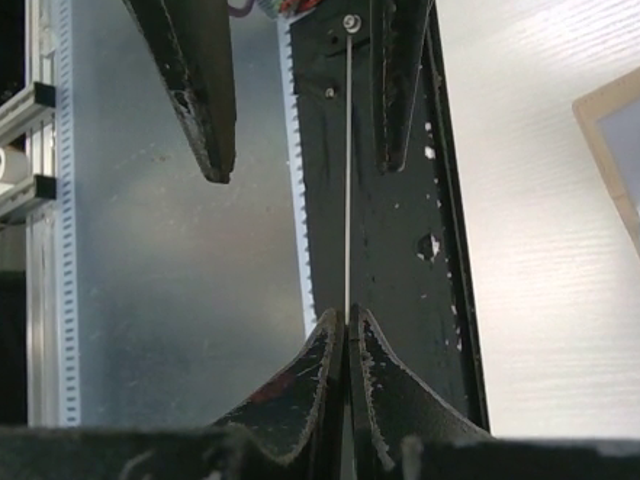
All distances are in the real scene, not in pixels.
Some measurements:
est. distance point column 182, row 364 to point column 116, row 67:
34.2cm
point column 439, row 39 depth estimate:
38.7cm
distance camera to point column 116, row 67:
64.8cm
